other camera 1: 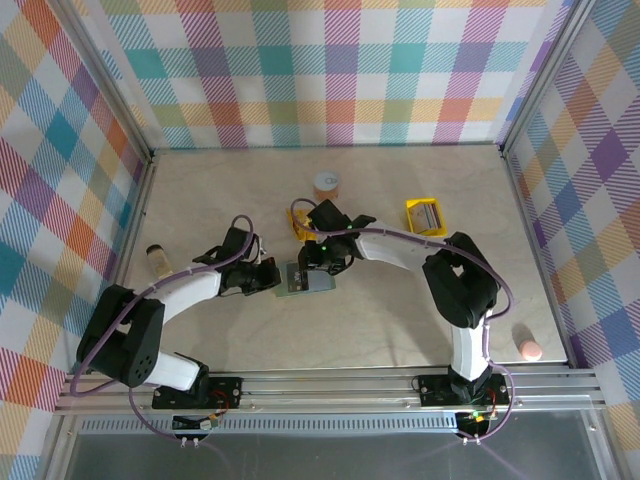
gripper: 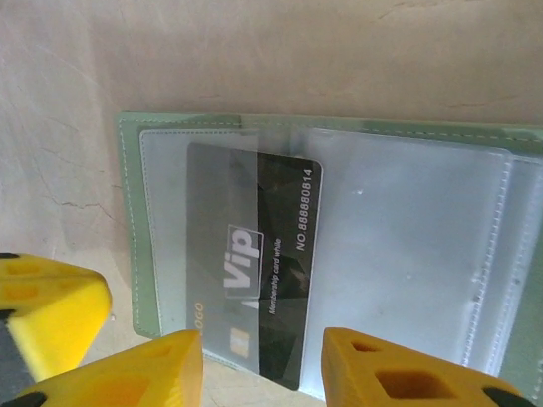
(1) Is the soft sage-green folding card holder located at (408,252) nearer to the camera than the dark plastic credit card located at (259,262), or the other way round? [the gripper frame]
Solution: The soft sage-green folding card holder.
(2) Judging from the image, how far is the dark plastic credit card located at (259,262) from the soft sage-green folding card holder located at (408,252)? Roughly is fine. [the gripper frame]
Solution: About 5 cm.
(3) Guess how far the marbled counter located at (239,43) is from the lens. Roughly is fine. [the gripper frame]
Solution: About 13 cm.
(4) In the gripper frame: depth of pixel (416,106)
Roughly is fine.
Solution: About 11 cm.
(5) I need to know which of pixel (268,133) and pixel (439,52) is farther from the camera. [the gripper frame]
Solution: Pixel (268,133).
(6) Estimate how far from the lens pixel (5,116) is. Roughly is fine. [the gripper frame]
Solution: About 20 cm.
